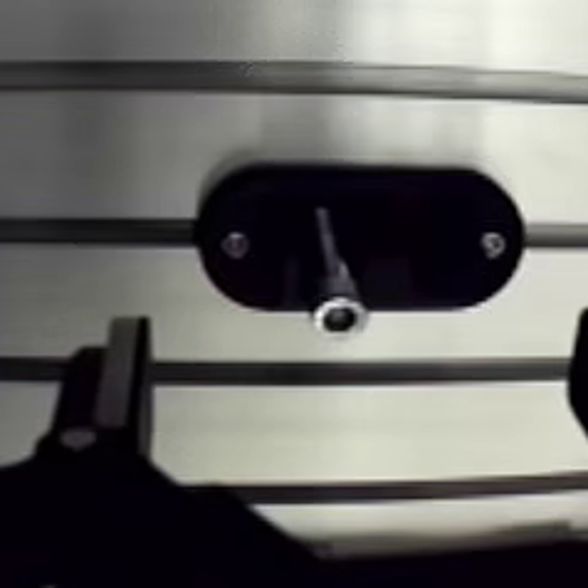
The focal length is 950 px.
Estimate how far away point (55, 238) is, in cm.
30.6
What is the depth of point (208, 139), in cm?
29.1
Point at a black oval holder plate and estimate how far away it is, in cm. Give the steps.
Pixel: (428, 223)
Endpoints: (193, 238), (522, 238)
Apparent size = 522 - 193 = 329 px
True size: about 10.4 cm
Depth = focal length * true size / apparent size = 950 * 10.4 / 329 = 30.0 cm
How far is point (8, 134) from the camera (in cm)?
29.0
